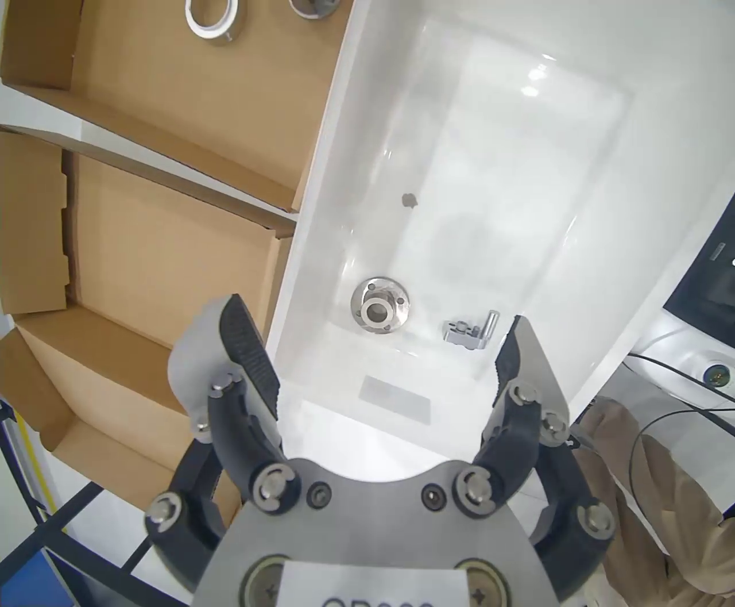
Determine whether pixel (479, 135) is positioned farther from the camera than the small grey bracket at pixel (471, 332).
no
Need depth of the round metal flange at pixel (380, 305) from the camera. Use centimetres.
about 26.2 cm
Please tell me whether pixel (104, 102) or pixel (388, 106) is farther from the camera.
pixel (104, 102)
